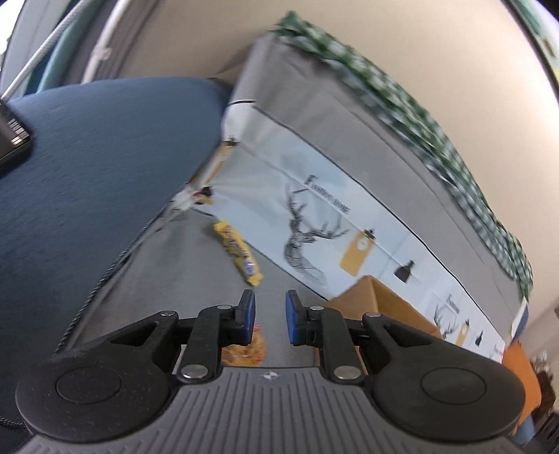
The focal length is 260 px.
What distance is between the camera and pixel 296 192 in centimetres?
59.1

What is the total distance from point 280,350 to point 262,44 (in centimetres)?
57.6

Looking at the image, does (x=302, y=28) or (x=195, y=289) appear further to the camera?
(x=302, y=28)

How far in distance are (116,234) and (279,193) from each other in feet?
1.391

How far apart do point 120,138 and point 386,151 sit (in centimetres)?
58.0

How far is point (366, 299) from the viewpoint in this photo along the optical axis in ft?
1.245

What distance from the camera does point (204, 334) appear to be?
0.268 feet

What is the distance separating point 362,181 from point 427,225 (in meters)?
0.246

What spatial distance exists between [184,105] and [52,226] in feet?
0.937

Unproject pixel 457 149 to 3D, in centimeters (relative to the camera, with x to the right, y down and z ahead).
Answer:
(64.0, -29.0, 70.0)

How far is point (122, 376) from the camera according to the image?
5.0 centimetres

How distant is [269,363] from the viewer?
33.3 centimetres

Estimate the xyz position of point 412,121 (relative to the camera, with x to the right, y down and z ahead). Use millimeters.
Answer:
(341, -276, 528)

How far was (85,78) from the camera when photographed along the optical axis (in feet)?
1.409

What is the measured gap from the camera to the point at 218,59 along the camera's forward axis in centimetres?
63.3

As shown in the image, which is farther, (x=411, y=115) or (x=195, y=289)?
(x=411, y=115)

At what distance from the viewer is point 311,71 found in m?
0.501

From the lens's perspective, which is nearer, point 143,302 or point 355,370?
point 355,370

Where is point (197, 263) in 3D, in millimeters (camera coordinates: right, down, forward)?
(-113, 44, 376)

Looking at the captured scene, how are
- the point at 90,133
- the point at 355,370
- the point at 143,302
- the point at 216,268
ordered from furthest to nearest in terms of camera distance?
the point at 216,268
the point at 143,302
the point at 90,133
the point at 355,370

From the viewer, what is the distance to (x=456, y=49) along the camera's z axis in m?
0.522

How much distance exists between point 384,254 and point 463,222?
314 mm

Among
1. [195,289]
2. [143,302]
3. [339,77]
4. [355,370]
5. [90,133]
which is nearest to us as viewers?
[355,370]
